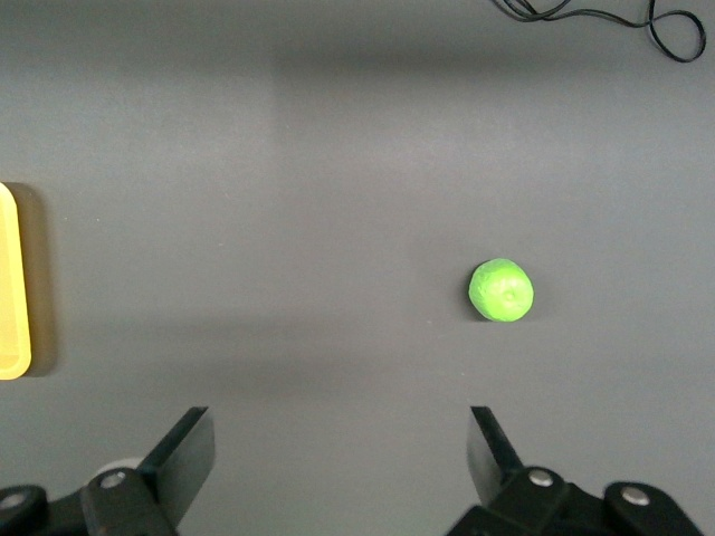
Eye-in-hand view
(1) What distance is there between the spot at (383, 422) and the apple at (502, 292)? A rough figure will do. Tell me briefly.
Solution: Around 10 in.
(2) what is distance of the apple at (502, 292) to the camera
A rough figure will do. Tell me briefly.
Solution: It's about 19 in away.
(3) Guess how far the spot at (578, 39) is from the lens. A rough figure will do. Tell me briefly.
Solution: The camera is 20 in from the spot at (578, 39).
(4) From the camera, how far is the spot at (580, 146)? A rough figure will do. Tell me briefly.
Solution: Roughly 21 in from the viewpoint.
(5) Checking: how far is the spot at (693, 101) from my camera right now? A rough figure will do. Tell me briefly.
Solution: Somewhere near 21 in.
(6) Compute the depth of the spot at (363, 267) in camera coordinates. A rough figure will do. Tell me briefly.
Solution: Its depth is about 22 in.
